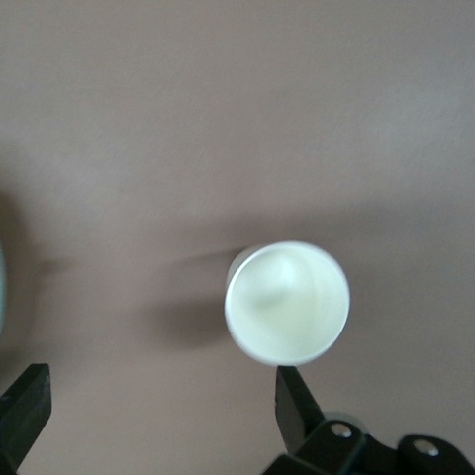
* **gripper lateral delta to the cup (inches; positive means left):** -3.6
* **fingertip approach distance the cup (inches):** 5.9
